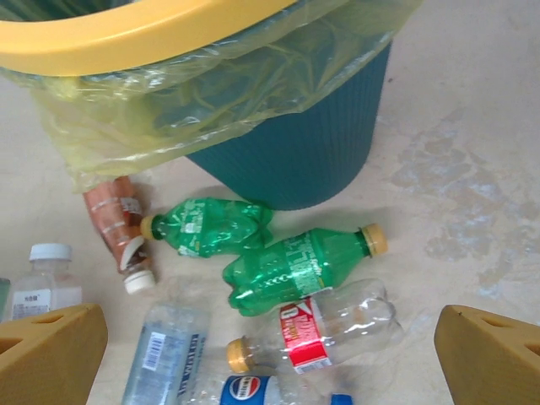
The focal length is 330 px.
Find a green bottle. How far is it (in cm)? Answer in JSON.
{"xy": [310, 261], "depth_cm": 30.1}
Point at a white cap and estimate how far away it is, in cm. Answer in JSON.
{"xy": [44, 251], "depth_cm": 36.7}
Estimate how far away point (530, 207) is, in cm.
32.3
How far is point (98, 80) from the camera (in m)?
0.117
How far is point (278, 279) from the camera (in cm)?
30.9
